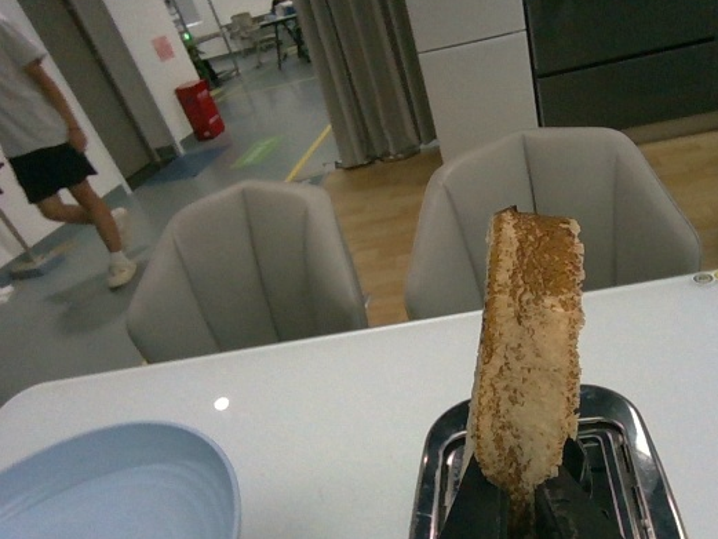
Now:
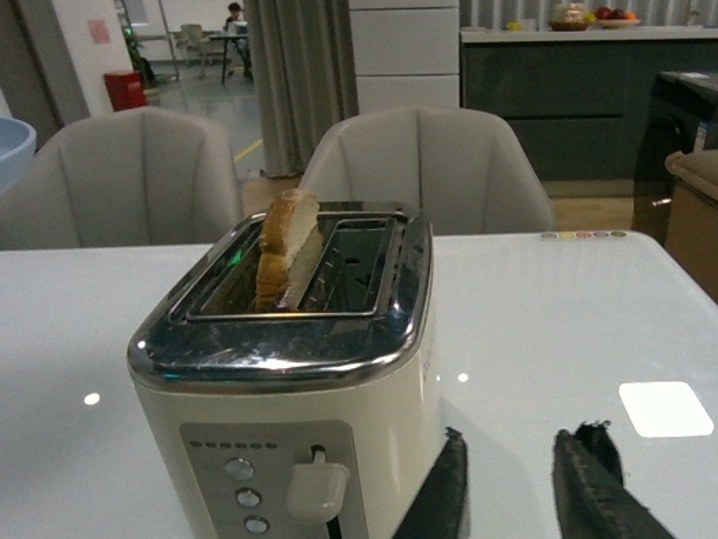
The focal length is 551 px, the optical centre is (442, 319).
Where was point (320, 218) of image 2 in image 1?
hidden
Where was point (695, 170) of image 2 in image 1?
out of view
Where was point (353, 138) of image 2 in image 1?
[459, 184]
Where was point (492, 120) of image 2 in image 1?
[610, 137]
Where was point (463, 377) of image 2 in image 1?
hidden
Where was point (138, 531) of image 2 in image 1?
out of view
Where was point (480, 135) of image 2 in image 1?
[600, 158]
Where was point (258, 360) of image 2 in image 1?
out of view
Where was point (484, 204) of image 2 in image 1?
[612, 233]
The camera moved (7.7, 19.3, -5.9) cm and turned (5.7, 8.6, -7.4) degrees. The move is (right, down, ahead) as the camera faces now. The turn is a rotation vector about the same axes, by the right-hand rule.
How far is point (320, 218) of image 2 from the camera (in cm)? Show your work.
Match in image 1: hidden, so can't triangulate
Estimated depth: about 42.3 cm
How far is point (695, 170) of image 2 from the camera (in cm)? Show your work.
Match in image 1: out of view, so can't triangulate
Estimated depth: about 157.1 cm
